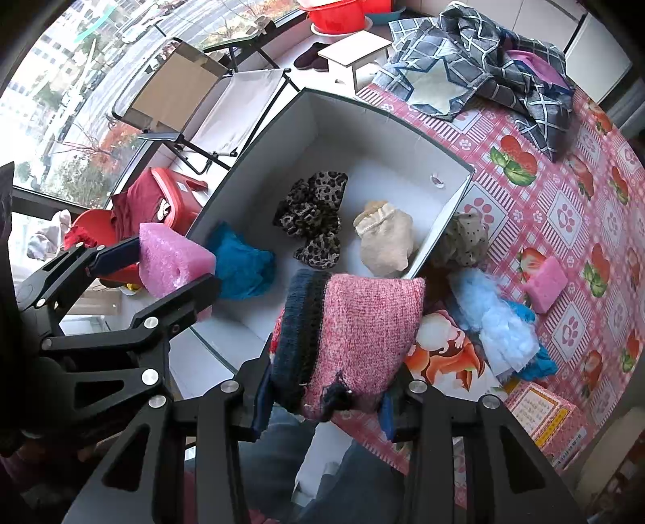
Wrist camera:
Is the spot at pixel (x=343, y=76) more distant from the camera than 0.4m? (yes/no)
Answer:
Yes
